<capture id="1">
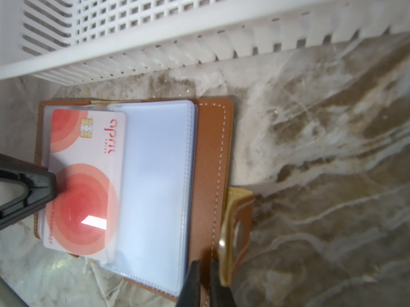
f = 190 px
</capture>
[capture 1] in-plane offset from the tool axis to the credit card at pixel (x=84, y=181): left: 7.3 cm; up: 2.4 cm
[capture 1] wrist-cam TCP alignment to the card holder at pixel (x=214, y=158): right: 0.6 cm; up: 4.7 cm
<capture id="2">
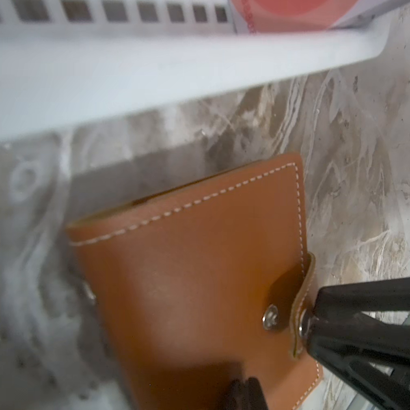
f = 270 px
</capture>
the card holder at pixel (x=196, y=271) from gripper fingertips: 4.7 cm
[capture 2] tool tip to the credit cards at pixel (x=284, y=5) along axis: 4.6 cm
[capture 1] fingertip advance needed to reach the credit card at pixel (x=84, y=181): 4.0 cm
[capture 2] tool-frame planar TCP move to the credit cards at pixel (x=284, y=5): right: 1.4 cm; up: 11.1 cm
